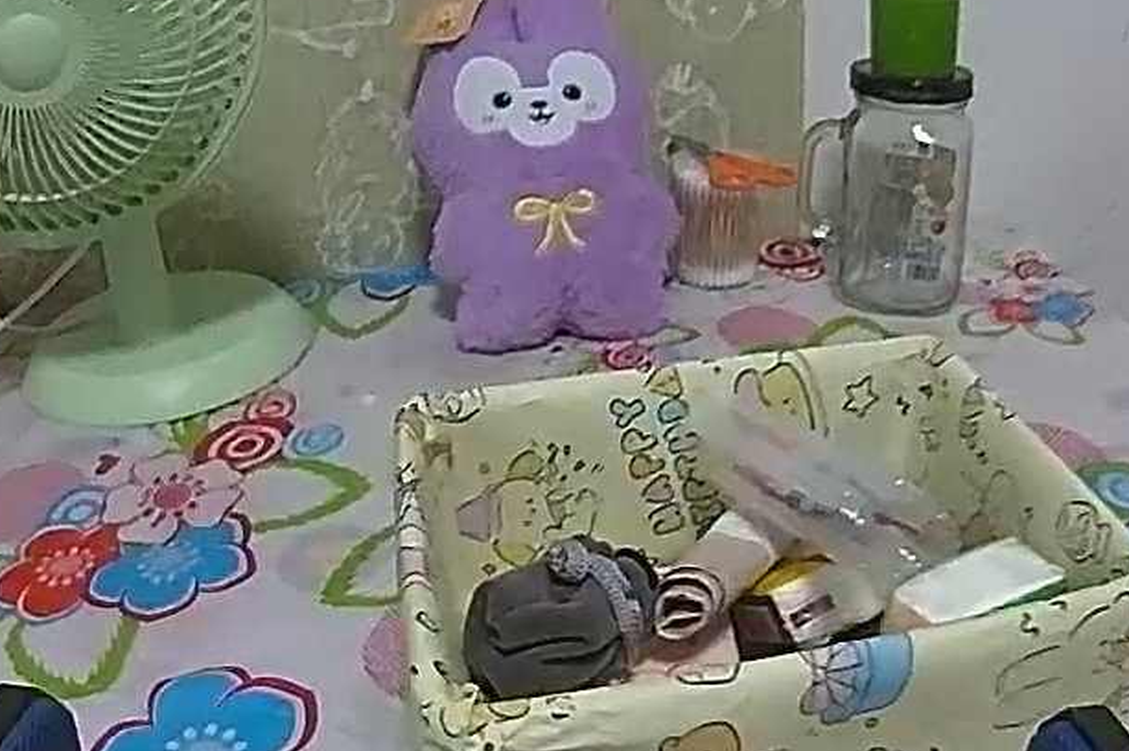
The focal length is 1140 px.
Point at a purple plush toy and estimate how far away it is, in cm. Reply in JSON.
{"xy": [536, 172], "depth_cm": 60.5}
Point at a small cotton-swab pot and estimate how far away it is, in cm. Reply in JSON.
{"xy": [721, 218], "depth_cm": 66.7}
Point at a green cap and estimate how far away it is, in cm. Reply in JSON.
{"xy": [914, 30], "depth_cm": 57.4}
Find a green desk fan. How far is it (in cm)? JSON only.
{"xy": [45, 80], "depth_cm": 44.6}
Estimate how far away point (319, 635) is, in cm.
41.5
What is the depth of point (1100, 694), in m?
0.274
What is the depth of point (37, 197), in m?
0.482
